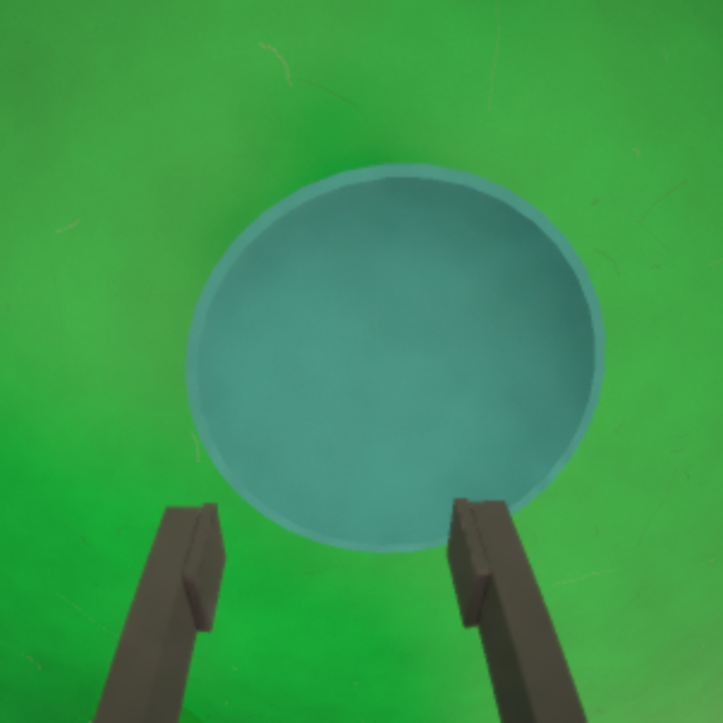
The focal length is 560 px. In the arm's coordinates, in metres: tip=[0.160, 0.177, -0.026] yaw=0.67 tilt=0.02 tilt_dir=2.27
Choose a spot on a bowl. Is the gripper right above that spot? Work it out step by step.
Bowl: at (393, 355)
Where the gripper would land: (332, 365)
Error right in the picture ≈ 0.017 m
Error up in the picture ≈ 0.003 m
Picture right, in the arm's axes = (cos(yaw), sin(yaw)) = (cos(0.67), sin(0.67)) = (0.784, 0.621)
Picture up, in the arm's axes = (-sin(yaw), cos(yaw)) = (-0.621, 0.784)
Move = error right · picture right + error up · picture up = 0.017 · (0.784, 0.621) + 0.003 · (-0.621, 0.784) = (0.011, 0.013) m
Target = tip + move = (0.160, 0.177) + (0.011, 0.013) = (0.171, 0.190) m
Distance to move = √(0.011² + 0.013²) = 0.017 m
Lined up (within 0.02 m)? 0.017 < 0.02, so yes
